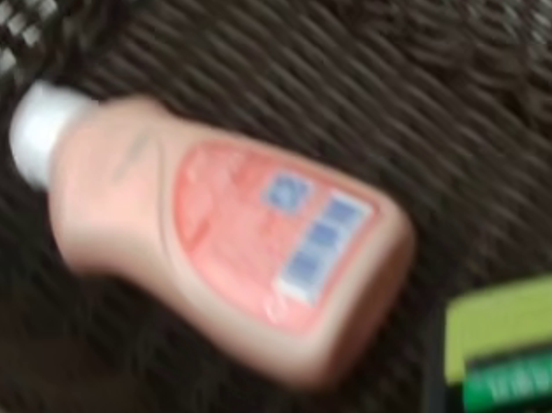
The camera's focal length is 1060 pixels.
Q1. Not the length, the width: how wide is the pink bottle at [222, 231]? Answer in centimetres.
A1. Just about 4.5 cm.

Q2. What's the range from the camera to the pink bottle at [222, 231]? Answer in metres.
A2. About 0.252 m.

